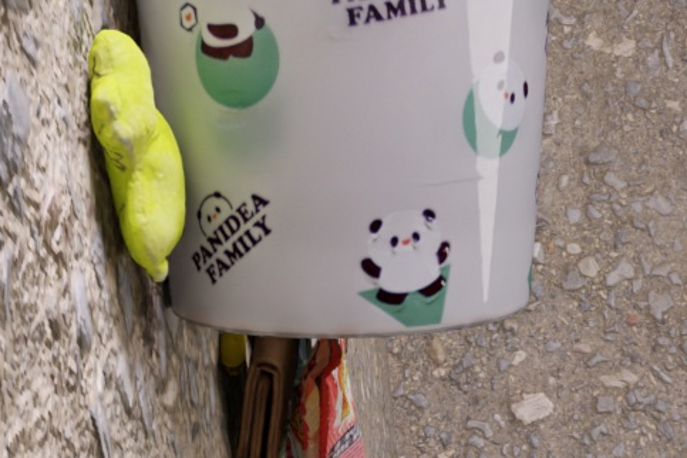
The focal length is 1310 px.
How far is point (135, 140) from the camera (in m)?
0.550
